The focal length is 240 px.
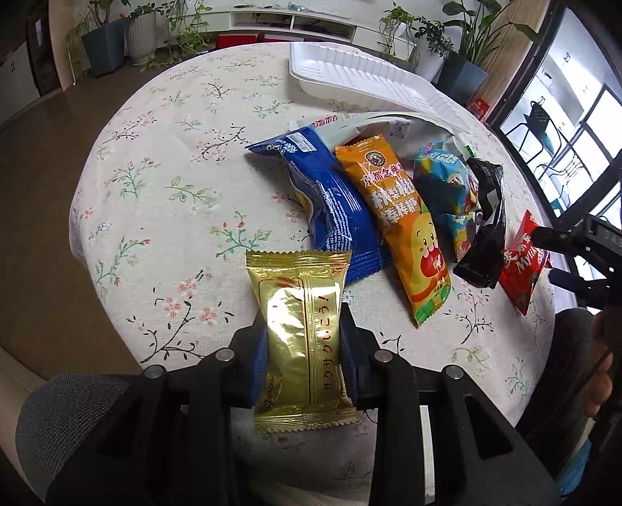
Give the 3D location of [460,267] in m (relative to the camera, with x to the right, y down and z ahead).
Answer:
(0.153, 0.021, 0.198)

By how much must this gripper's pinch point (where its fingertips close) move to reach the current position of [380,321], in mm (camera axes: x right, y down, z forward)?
(56, 20, 32)

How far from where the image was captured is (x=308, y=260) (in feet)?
0.381

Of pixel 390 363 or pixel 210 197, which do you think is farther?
pixel 210 197

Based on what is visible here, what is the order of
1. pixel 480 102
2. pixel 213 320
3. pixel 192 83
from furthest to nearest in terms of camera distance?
pixel 480 102
pixel 192 83
pixel 213 320

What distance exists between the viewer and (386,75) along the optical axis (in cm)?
40.2

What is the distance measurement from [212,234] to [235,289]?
4.8 cm

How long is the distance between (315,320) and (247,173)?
15.7 cm

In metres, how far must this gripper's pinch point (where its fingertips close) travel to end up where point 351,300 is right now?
0.051

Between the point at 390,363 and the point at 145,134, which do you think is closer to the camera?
the point at 390,363

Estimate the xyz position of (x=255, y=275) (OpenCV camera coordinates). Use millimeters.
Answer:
(-22, 13, 110)

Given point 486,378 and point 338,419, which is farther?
point 486,378

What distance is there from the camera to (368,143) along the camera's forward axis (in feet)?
0.587

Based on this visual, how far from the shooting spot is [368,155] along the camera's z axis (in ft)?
0.567

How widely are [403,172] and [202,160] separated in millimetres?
181

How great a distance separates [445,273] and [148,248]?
238 mm

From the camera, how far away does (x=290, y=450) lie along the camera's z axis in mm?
105

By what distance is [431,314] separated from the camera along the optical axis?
0.172 m

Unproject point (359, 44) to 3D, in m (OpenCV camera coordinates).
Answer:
(0.574, -2.101, 1.786)

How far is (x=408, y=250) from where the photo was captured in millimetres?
164

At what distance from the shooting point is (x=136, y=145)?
0.665 ft

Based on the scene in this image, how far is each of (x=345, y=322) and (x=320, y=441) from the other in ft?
0.282

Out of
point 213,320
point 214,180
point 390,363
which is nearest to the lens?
point 390,363

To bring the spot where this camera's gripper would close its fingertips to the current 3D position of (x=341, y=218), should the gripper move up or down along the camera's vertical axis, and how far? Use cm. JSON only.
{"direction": "up", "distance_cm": 5.4}

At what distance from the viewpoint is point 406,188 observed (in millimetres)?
170

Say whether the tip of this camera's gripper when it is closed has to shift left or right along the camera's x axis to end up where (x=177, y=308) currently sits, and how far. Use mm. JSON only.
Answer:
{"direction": "left", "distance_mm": 83}

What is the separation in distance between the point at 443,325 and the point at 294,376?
0.144 metres
